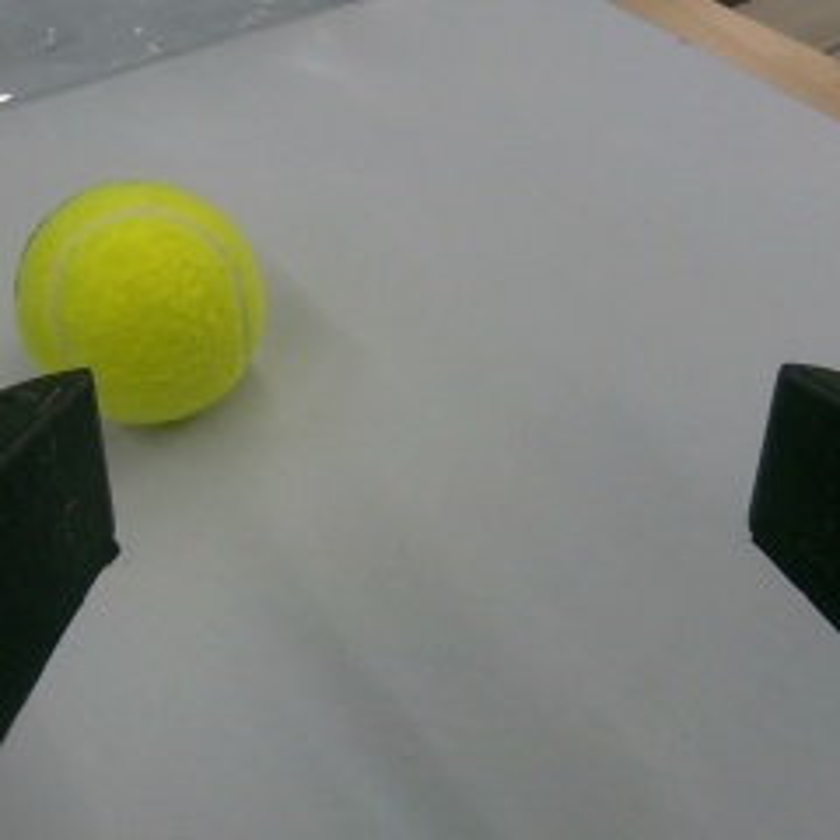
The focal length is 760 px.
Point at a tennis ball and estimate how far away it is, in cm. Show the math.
Position in the image: (138, 271)
Edge pixels: (19, 302), (260, 302)
Size in the image = 260 − 19 = 241 px
True size ≈ 6.1 cm
Distance from the camera = focal length × true size / size in the image = 760 × 6.1 / 241 = 19.2 cm
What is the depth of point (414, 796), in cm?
17.1
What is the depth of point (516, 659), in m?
0.191
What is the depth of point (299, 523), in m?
0.210
